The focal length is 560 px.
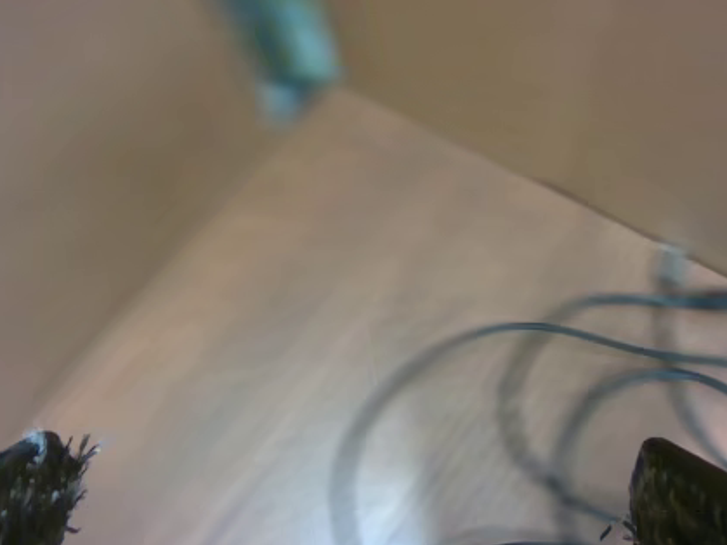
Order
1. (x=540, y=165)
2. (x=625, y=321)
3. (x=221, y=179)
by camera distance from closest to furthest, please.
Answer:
(x=625, y=321)
(x=540, y=165)
(x=221, y=179)

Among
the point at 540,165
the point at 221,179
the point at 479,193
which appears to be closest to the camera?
the point at 540,165

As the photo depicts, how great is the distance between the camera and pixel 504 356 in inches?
14.83

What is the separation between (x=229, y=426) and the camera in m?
0.391

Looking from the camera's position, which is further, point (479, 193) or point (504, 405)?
point (479, 193)

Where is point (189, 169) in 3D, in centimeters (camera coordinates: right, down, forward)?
(-13.4, -8.0, 43.2)

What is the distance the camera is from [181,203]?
1.447 feet

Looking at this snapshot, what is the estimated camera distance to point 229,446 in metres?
0.386

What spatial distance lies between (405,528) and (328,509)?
0.050 meters

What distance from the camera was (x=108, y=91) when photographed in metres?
0.343

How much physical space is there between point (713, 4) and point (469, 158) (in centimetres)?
21.9

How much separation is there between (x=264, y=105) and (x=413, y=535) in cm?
34.2

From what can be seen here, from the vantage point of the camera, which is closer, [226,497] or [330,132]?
[226,497]

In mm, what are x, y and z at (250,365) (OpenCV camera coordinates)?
(-81, 67, 407)

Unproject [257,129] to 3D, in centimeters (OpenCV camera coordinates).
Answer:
(-8.9, -12.0, 47.1)

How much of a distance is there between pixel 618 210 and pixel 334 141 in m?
0.230

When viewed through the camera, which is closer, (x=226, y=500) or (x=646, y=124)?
(x=646, y=124)

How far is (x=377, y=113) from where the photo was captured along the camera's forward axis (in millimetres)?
477

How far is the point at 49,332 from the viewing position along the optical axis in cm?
39.8

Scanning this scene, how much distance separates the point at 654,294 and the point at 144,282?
37.7 centimetres

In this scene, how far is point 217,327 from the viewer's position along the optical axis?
42.4 cm

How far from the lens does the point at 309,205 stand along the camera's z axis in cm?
45.4

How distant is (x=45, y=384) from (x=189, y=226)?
160mm
